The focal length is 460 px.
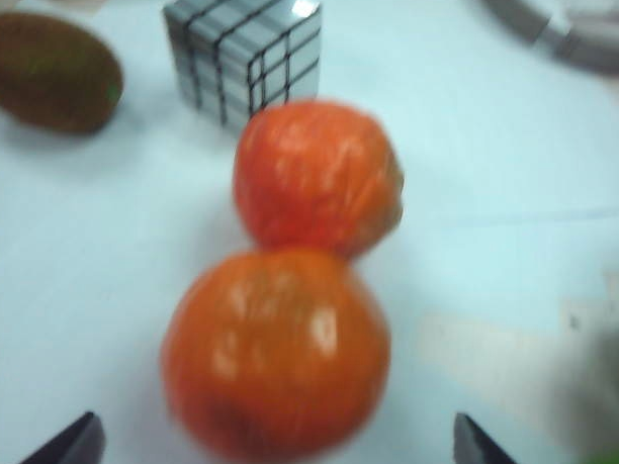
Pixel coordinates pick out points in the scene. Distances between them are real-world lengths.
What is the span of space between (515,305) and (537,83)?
6.66 inches

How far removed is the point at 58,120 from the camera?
9.23 inches

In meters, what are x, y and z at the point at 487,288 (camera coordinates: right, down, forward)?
(0.086, 0.027, 0.221)

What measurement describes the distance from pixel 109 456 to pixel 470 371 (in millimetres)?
149

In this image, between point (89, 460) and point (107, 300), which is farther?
point (107, 300)

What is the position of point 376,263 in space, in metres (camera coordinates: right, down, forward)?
(0.033, 0.015, 0.223)

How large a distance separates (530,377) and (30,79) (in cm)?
26.3

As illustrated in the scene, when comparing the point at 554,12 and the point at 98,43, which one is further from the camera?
the point at 554,12

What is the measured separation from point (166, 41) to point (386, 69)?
0.468ft

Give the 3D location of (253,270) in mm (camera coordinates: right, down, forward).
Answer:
(-17, 12, 143)

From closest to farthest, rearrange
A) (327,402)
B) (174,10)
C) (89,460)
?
(89,460)
(327,402)
(174,10)

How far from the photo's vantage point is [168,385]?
5.44 inches

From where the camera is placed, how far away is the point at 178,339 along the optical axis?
137mm

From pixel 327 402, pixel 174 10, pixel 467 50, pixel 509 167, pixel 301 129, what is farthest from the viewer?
pixel 467 50

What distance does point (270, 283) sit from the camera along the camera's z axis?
0.139 m

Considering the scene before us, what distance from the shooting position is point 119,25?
0.995 ft

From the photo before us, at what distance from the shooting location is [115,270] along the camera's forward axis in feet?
0.696

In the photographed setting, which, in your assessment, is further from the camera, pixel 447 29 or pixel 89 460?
pixel 447 29

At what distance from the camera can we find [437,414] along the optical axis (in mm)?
188

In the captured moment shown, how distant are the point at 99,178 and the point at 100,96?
0.135 feet

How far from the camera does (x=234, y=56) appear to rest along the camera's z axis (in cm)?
21.5

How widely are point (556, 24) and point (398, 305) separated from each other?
236mm

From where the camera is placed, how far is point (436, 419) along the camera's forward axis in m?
0.188
